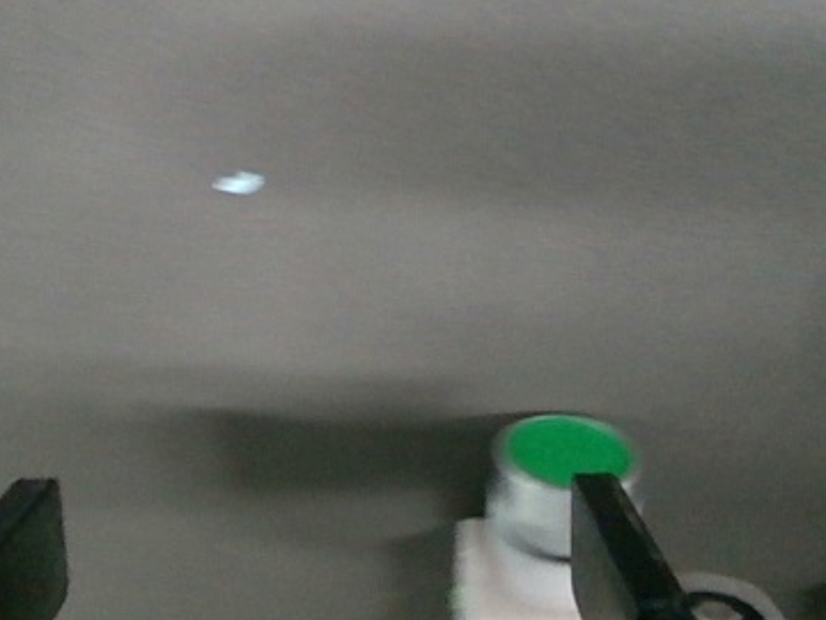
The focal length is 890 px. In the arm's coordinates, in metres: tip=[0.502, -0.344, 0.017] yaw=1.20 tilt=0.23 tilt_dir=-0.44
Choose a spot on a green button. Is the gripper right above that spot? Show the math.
Green button: pixel (556, 448)
Spot straight below the gripper: (328, 461)
Offset right in the picture: about 0.045 m
Offset up in the picture: about 0.011 m
Picture right, in the arm's axes = (cos(yaw), sin(yaw)) = (cos(1.20), sin(1.20)) = (0.362, 0.932)
Picture up, in the arm's axes = (-sin(yaw), cos(yaw)) = (-0.932, 0.362)
Move = offset right * picture right + offset up * picture up = 0.045 * (0.362, 0.932) + 0.011 * (-0.932, 0.362) = (0.006, 0.046) m
Goal = tip + move = (0.502, -0.344) + (0.006, 0.046) = (0.508, -0.298) m
Length of the move = sqrt(0.006^2 + 0.046^2) = 0.046 m
Lined up (within 0.02 m)? 0.046 >= 0.02, so no
